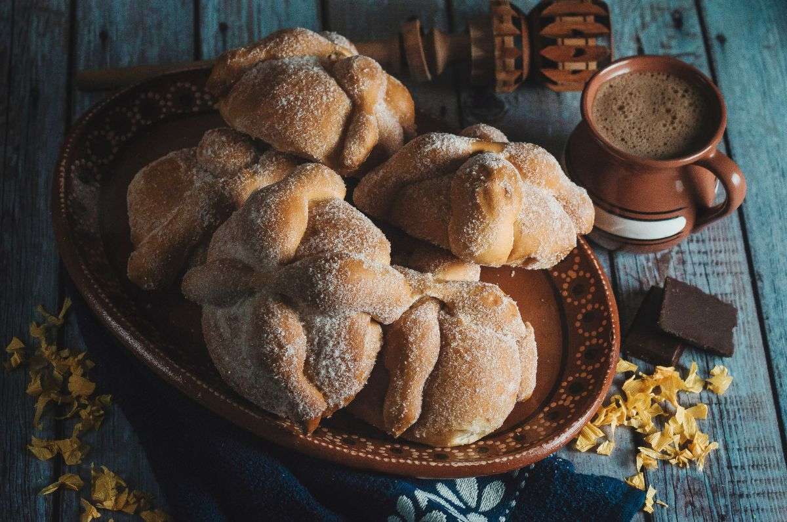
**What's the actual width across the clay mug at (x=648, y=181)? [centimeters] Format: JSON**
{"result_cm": 12.1}

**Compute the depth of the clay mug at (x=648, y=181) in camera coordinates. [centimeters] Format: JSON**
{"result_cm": 80.4}

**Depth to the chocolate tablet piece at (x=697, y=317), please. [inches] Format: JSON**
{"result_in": 32.6}

